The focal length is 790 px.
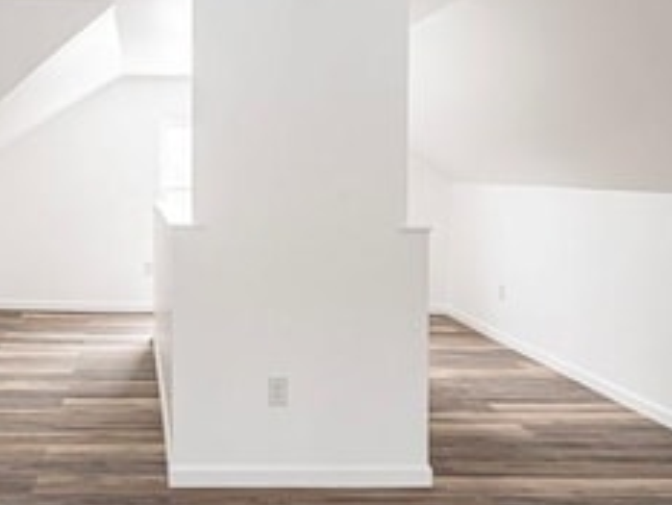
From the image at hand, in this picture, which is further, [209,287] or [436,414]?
[436,414]

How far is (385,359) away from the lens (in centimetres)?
360

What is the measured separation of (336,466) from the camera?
3567mm

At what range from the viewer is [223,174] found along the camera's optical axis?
3.33 m

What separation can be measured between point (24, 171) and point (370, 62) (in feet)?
14.1

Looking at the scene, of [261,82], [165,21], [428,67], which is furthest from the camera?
[428,67]

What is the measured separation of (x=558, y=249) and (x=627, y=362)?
90cm

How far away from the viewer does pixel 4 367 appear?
4.93 m

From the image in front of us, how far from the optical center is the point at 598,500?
3651 millimetres

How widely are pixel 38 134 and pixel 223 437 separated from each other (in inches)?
168

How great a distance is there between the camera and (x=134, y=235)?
6.92 m

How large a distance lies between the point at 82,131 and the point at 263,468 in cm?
424

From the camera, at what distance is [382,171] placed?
3517 mm

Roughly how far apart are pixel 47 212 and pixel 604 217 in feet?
14.3

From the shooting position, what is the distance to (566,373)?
5.57m

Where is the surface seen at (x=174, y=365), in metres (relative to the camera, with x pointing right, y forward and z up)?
(-0.70, 3.39, -0.48)

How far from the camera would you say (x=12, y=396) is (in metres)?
4.35

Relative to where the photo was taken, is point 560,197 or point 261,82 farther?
point 560,197

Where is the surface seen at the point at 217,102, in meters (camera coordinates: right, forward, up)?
(-0.51, 3.29, 0.64)

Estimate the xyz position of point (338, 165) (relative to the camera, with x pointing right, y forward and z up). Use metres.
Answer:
(-0.01, 3.47, 0.38)

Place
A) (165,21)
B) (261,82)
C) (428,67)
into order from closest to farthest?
(261,82) → (165,21) → (428,67)

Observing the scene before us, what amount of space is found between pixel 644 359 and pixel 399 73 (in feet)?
7.46
